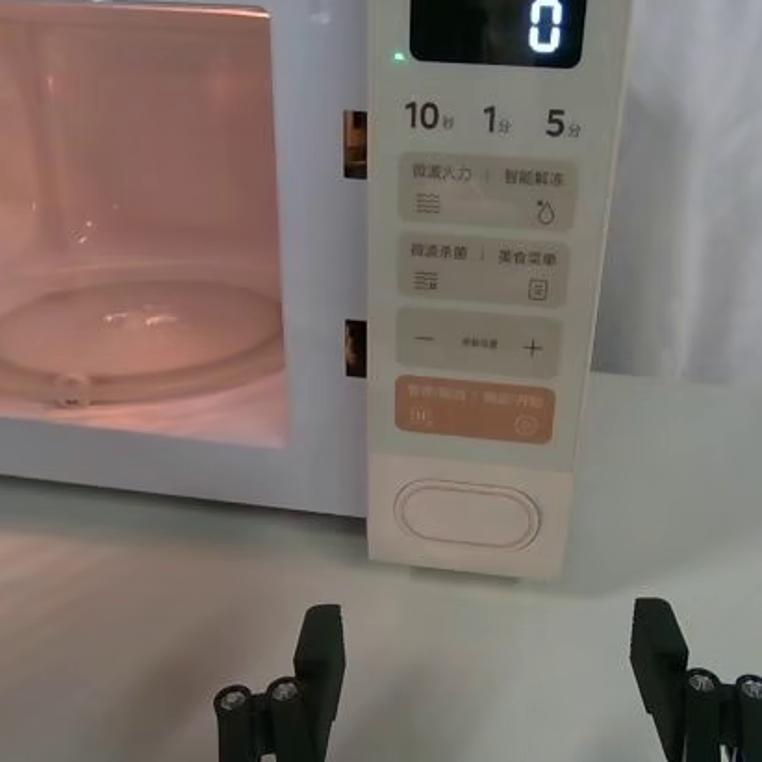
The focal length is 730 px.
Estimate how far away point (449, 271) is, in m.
0.252
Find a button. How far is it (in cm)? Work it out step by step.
Position in the image: (464, 514)
Edge pixels: (395, 507), (539, 521)
Size in the image = √((539 − 395)² + (521 − 507)²) = 145 px
True size ≈ 5.7 cm
Depth = focal length × true size / size in the image = 730 × 5.7 / 145 = 28.7 cm
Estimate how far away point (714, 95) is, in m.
0.536
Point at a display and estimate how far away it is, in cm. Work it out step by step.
Position in the image: (521, 23)
Edge pixels: (410, 18), (582, 24)
Size in the image = √((582 − 410)² + (24 − 18)²) = 172 px
True size ≈ 5.2 cm
Depth = focal length × true size / size in the image = 730 × 5.2 / 172 = 22.1 cm
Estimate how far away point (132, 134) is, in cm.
54.8
